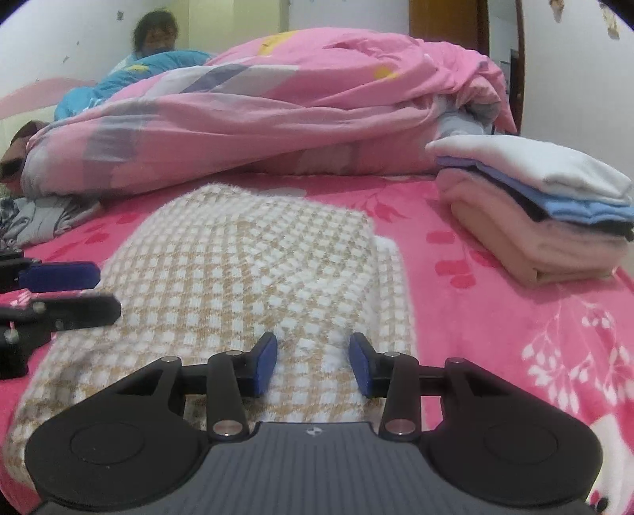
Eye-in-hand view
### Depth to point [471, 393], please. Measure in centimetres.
That's 6.7 centimetres.

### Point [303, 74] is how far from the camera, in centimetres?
It's about 37.4 centimetres away.

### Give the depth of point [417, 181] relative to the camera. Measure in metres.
Its depth is about 0.551 metres.

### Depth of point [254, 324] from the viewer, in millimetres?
Around 126 millimetres.

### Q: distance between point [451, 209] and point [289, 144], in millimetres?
Roughly 265 millimetres.

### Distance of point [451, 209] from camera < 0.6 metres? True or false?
True

